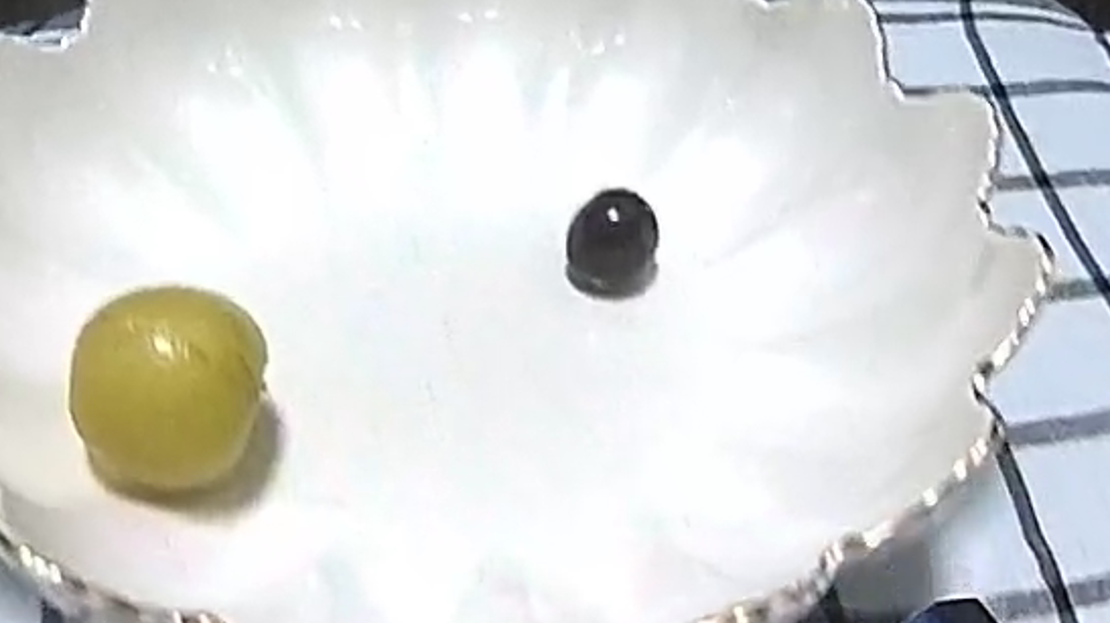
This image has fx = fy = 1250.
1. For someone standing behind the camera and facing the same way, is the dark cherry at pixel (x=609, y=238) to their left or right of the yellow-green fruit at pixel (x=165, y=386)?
Right.
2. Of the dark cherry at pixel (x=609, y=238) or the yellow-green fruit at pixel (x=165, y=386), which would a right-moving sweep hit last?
The dark cherry.
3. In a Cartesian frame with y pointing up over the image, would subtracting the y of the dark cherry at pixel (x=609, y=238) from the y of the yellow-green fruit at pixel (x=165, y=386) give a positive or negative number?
Negative.
